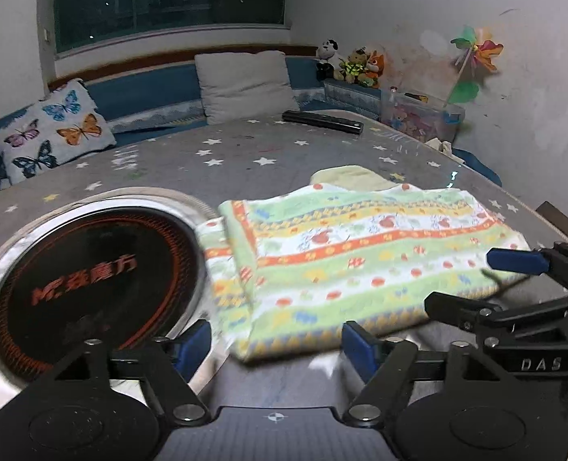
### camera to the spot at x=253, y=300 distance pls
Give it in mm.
203

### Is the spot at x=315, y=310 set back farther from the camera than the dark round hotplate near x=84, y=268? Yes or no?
No

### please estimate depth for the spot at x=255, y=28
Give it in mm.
2298

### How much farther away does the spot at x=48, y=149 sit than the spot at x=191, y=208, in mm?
790

